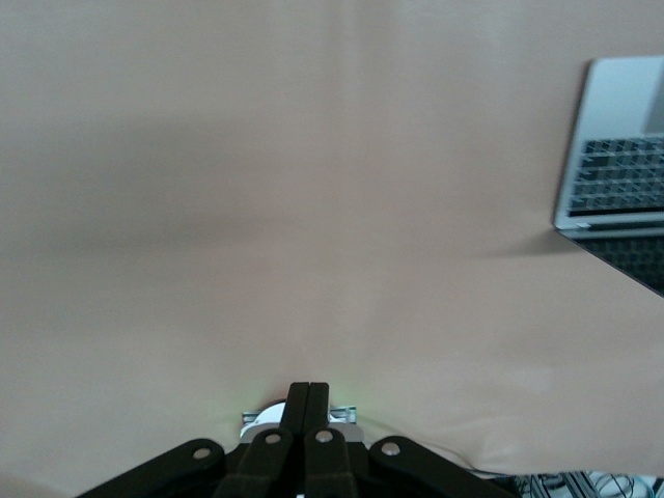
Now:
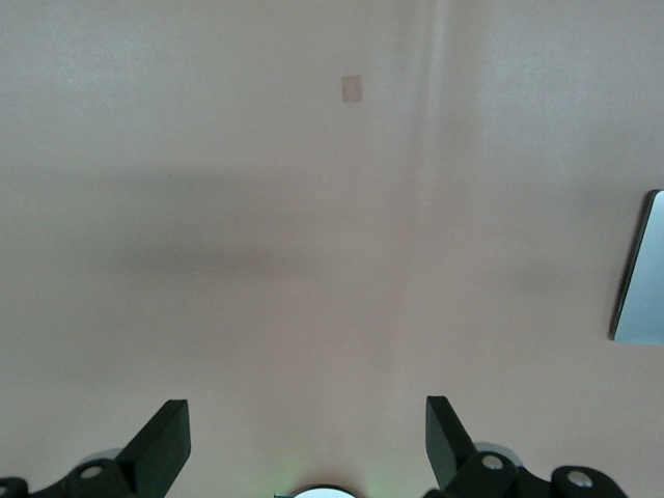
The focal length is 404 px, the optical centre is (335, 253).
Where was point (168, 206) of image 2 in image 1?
[67, 130]
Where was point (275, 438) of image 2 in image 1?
[233, 362]
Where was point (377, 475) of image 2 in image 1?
[339, 384]
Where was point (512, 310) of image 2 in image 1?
[453, 207]
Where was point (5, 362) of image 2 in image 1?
out of view
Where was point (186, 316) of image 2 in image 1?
[115, 251]
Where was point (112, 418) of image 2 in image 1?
[64, 363]
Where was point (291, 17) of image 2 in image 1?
out of view
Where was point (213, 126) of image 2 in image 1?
[95, 26]
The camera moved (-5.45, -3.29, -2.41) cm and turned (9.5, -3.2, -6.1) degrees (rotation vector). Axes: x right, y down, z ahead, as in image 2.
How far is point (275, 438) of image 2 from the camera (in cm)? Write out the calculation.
Same point in image 1: (233, 362)
Lens distortion: small
Without the rotation = (233, 362) rotated by (-9.5, 3.2, 6.1) degrees = (236, 425)
Parallax in x = 236 - 275 = -39 px
Pixels from centre = 236 - 335 = -99 px
Depth = (focal length * move right - pixels from centre * move ahead) / parallax = (404 * (-5.45) - (-99) * (-2.41)) / (-39) = (-2201.8 - 238.59) / (-39) = -2440.39 / (-39) = 62.6 cm
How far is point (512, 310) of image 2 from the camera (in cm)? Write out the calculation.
Same point in image 1: (453, 207)
Lens distortion: small
Without the rotation = (453, 207) rotated by (-9.5, 3.2, 6.1) degrees = (478, 288)
Parallax in x = 478 - 512 = -34 px
Pixels from centre = 478 - 335 = 143 px
Depth = (focal length * move right - pixels from centre * move ahead) / parallax = (404 * (-5.45) - 143 * (-2.41)) / (-34) = (-2201.8 - (-344.63)) / (-34) = -1857.17 / (-34) = 54.6 cm
